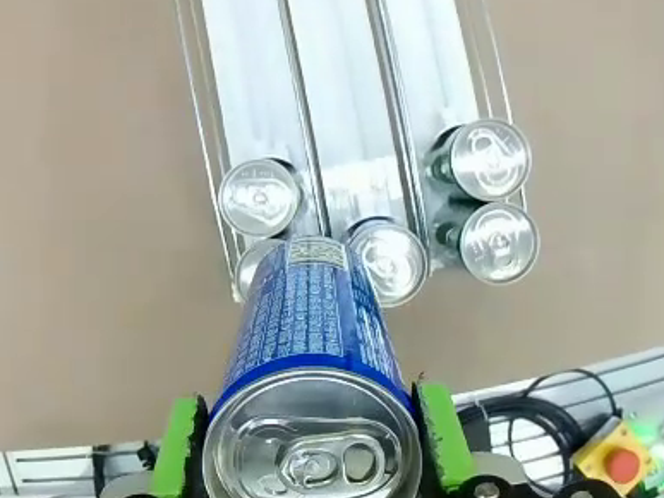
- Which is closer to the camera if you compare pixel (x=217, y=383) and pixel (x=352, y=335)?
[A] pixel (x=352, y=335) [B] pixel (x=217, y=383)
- [A]
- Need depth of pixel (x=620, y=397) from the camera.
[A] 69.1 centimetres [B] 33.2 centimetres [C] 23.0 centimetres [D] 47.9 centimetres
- [A]
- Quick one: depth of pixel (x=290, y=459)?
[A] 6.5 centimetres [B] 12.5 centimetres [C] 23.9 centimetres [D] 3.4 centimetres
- [B]
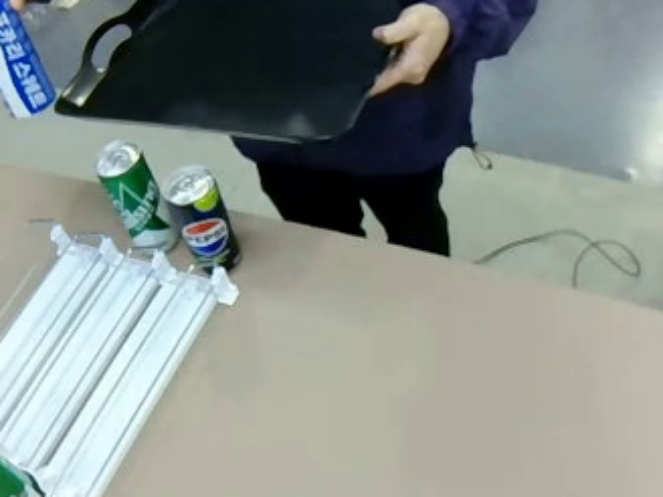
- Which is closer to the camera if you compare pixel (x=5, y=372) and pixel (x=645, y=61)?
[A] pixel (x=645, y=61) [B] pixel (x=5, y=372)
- [B]
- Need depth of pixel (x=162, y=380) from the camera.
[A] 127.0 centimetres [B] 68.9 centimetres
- [B]
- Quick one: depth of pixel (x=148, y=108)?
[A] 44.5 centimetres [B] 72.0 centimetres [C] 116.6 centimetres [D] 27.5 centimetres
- [B]
